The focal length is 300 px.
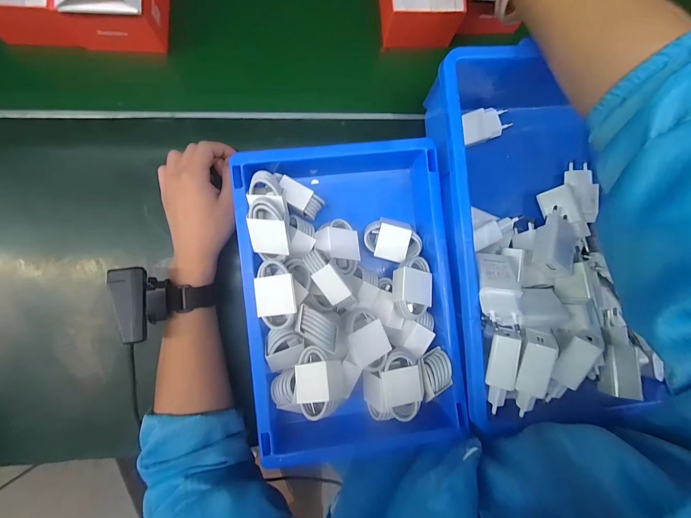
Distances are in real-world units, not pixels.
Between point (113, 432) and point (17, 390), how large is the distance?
115mm

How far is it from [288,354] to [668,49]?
385 mm

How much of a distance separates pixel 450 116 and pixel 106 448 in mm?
560

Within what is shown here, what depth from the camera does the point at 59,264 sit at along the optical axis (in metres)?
0.35

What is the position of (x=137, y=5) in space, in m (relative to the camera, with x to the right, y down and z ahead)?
(-0.211, -0.258, 0.307)

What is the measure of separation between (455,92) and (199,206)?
27.0 cm

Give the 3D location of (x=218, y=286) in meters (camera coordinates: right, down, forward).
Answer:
(-0.147, 0.031, 0.347)

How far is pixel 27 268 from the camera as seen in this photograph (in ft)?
1.12

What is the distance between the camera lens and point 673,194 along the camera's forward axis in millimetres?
184

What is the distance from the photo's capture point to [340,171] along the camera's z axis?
359 mm

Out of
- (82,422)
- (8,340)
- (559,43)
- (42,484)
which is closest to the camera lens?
(559,43)

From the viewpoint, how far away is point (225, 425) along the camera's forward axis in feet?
1.00

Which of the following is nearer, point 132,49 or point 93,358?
point 132,49

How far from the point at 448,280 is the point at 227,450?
0.28m

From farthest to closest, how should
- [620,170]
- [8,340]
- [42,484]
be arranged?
[42,484], [8,340], [620,170]

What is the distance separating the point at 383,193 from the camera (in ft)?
1.22

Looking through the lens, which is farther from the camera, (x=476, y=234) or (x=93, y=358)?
(x=93, y=358)

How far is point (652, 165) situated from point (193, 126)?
42.9 cm

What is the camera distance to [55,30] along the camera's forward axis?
12.95 inches

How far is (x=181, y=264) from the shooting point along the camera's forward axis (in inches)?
12.06

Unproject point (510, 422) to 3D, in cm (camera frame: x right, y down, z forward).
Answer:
(15.1, 14.9, 27.6)

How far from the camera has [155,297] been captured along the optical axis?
279mm
